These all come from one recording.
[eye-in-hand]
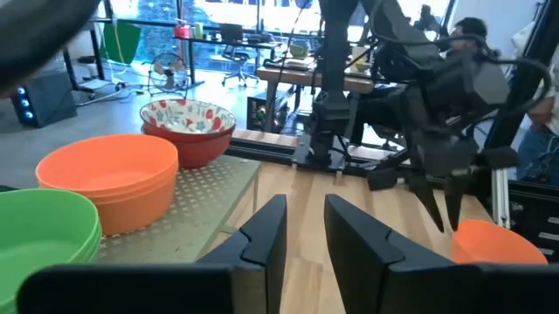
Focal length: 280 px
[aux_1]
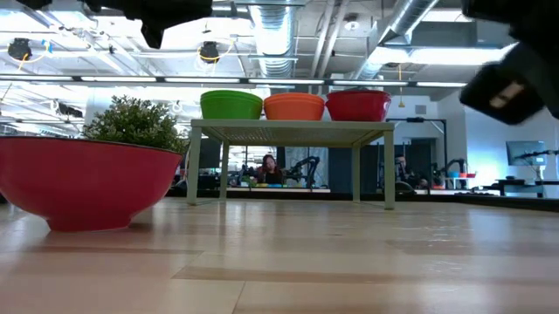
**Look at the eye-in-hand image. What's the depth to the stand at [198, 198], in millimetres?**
Depth: 324mm.

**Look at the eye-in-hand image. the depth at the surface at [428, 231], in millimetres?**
512mm, roughly.

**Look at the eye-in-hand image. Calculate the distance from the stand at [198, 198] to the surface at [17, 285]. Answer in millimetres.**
Straight line: 161mm.

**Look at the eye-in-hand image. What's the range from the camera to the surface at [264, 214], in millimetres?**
I'd estimate 85mm.

